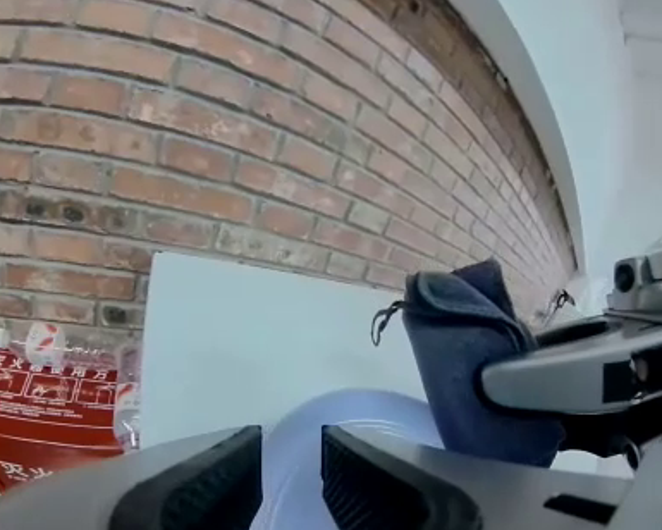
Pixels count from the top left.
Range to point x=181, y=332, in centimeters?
about 22.7 centimeters
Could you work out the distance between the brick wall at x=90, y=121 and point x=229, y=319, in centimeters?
about 35.0 centimeters
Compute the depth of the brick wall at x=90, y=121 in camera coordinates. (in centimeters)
about 25.7 centimeters
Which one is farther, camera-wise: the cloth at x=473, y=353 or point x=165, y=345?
point x=165, y=345
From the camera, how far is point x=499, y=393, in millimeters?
about 112 millimeters
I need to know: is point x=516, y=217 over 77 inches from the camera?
nope
